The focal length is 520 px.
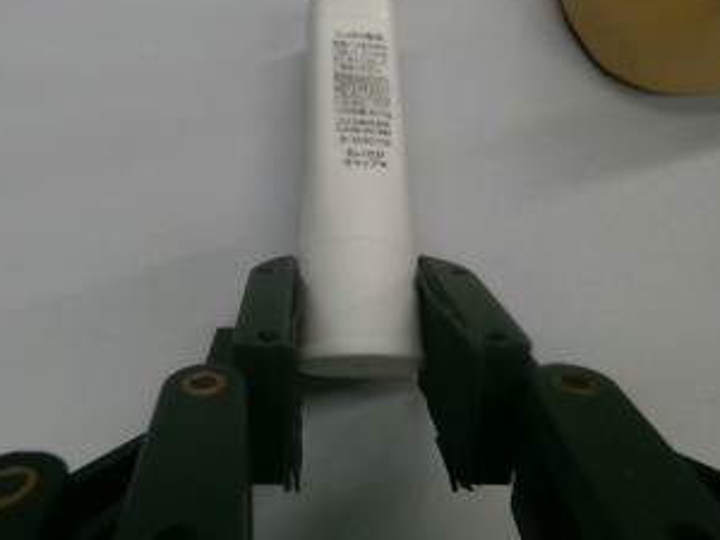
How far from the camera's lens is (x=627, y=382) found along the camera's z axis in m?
0.120

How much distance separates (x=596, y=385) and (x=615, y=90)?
0.108 metres

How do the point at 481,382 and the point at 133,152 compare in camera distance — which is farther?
the point at 133,152

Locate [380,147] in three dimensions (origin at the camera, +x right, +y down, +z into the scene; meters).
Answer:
(0.003, -0.021, 0.092)

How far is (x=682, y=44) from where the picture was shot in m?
0.128

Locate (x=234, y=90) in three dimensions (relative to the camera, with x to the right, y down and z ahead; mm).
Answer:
(-32, -46, 130)

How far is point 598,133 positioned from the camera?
143mm

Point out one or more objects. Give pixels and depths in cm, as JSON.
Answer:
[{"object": "white tube", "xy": [354, 188], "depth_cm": 8.8}, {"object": "tan cup", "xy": [690, 30], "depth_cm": 12.5}]

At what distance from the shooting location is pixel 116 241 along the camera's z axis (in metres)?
0.112

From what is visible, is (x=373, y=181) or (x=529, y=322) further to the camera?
(x=529, y=322)

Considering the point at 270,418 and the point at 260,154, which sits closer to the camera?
the point at 270,418

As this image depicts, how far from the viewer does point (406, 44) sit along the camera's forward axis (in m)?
0.143

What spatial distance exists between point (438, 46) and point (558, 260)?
0.066m

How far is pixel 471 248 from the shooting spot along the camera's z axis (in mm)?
125

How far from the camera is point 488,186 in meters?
0.132

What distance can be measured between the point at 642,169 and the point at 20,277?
152 millimetres

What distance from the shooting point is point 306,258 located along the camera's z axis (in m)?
0.088

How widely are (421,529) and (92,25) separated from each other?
0.145 meters
